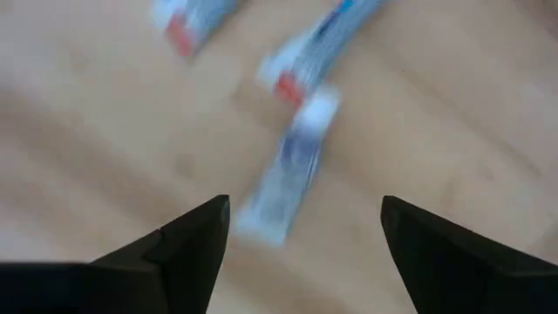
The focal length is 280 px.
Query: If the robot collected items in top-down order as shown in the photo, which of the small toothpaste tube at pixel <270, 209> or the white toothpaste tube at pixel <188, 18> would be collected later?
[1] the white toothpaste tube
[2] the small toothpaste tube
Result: 2
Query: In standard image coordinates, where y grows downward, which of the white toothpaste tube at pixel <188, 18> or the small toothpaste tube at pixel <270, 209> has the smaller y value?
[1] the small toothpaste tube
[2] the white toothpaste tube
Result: 2
